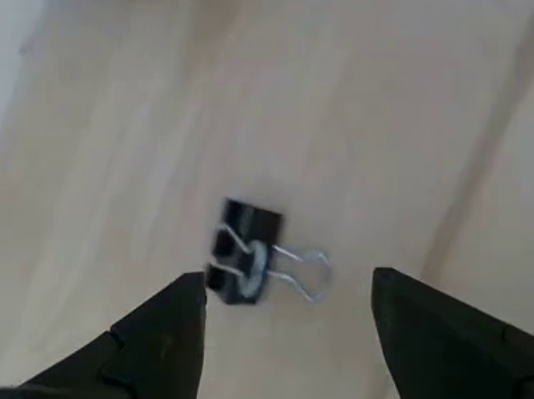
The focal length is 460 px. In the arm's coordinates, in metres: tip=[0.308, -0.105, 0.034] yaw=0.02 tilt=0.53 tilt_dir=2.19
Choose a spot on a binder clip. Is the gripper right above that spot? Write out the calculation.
Binder clip: pixel (247, 249)
Where the gripper would land: (316, 272)
Gap right in the picture ≈ -0.022 m
Gap up in the picture ≈ 0.007 m
Picture right, in the arm's axes = (cos(yaw), sin(yaw)) = (cos(0.02), sin(0.02)) = (1.000, 0.020)
Picture up, in the arm's axes = (-sin(yaw), cos(yaw)) = (-0.020, 1.000)
Move = gap right · picture right + gap up · picture up = -0.022 · (1.000, 0.020) + 0.007 · (-0.020, 1.000) = (-0.022, 0.007) m
Target = tip + move = (0.308, -0.105) + (-0.022, 0.007) = (0.286, -0.098) m
Length of the move = √((-0.022)² + 0.007²) = 0.023 m
Lined up (within 0.02 m)? 0.023 ≥ 0.02, so no
